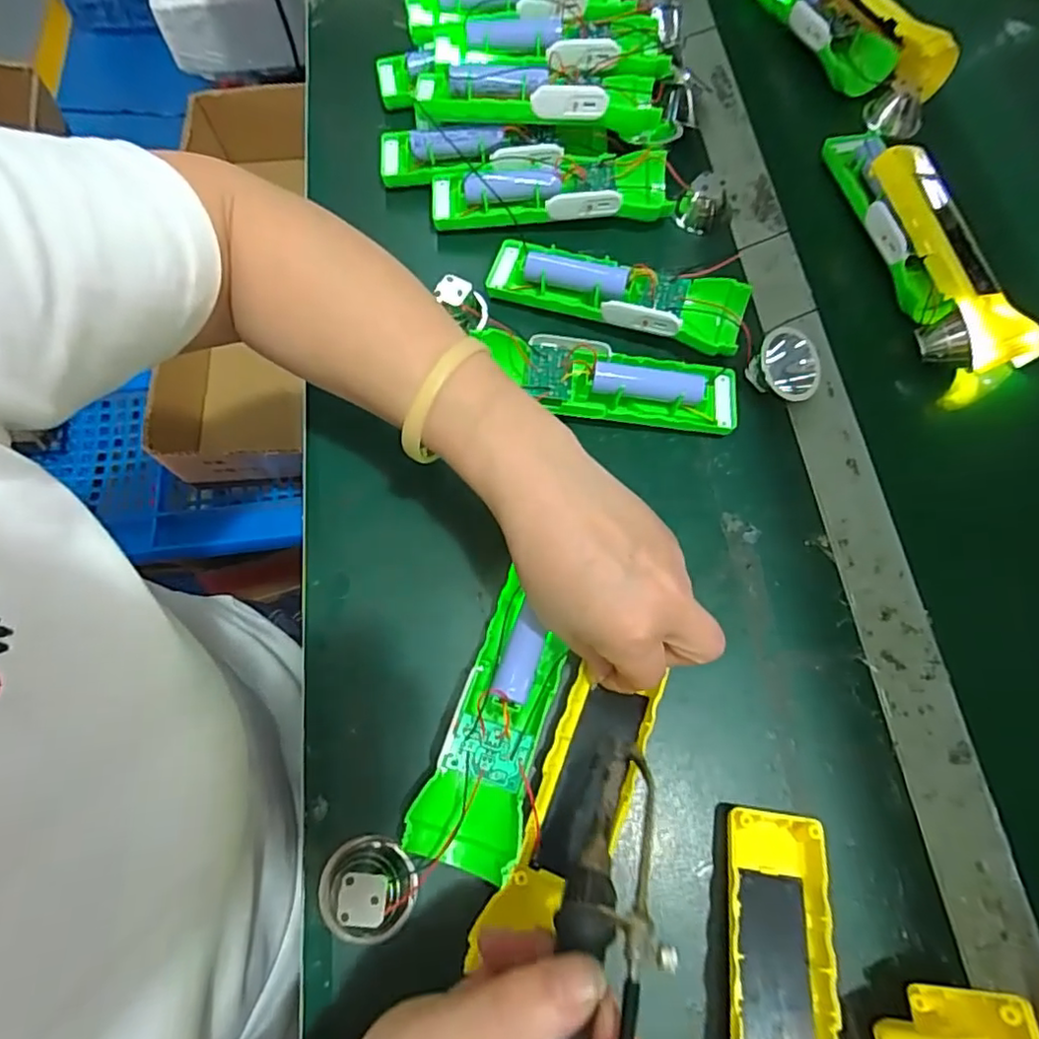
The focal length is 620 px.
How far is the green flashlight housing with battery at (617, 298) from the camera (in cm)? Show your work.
Edges: (492, 263), (744, 322)
True size: about 16.6 cm
Size in the image = sqrt((744 - 492)^2 + (322 - 263)^2) = 259 px
Distance from the camera = focal length * true size / size in the image = 620 * 16.6 / 259 = 39.7 cm
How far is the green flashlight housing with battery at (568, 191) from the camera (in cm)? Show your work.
Edges: (430, 197), (666, 185)
True size: about 16.4 cm
Size in the image = sqrt((666 - 430)^2 + (197 - 185)^2) = 236 px
Distance from the camera = focal length * true size / size in the image = 620 * 16.4 / 236 = 43.1 cm
